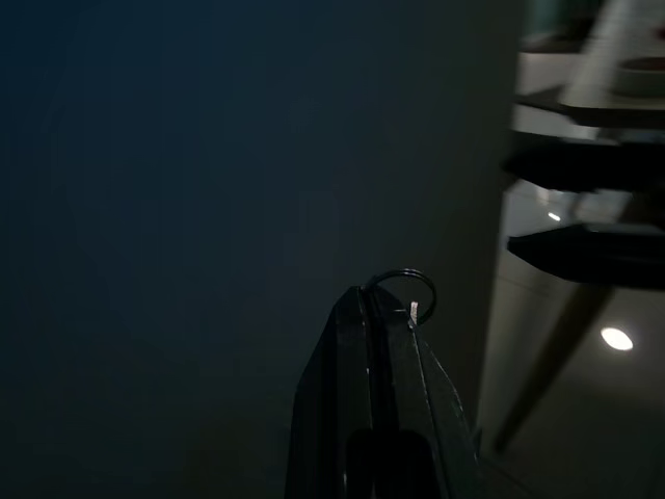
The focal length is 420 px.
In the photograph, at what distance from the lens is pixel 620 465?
81.9 cm

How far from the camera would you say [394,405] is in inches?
2.78

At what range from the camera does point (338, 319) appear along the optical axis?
0.090 meters

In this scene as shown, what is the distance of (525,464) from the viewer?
838mm

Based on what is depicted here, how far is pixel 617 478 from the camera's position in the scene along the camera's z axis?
802mm

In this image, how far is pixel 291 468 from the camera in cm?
6.9

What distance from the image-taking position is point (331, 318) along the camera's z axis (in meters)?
0.093

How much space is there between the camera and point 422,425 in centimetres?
6.8
